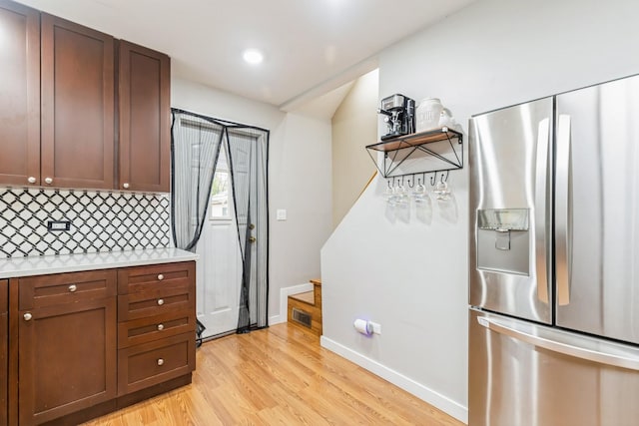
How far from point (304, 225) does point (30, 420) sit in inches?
106

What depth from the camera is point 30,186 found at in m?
1.90

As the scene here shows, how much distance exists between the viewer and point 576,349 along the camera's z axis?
117 centimetres

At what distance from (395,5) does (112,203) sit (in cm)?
251

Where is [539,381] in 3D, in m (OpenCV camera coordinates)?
(0.92, 0.71, 1.27)

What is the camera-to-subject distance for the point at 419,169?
2.11 metres

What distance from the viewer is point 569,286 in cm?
123

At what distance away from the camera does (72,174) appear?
2.02m

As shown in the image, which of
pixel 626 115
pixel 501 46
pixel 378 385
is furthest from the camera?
pixel 378 385

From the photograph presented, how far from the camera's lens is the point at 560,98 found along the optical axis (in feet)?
4.17

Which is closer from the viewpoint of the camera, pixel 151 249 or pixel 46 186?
pixel 46 186

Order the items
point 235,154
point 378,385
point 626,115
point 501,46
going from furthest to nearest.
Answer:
1. point 235,154
2. point 378,385
3. point 501,46
4. point 626,115

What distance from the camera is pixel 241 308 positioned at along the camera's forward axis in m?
3.22

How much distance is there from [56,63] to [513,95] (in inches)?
110

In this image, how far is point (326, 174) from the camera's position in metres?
3.99

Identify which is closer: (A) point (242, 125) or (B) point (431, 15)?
(B) point (431, 15)

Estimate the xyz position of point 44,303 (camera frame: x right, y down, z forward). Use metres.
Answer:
(-1.52, 0.50, 1.68)

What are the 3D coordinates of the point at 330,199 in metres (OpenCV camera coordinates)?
(0.15, -0.19, 4.04)

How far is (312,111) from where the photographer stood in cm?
379

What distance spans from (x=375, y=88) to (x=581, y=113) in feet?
8.40

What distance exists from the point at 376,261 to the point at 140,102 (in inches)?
85.8

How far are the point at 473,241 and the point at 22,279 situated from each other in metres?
2.38

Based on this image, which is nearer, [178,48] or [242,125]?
[178,48]
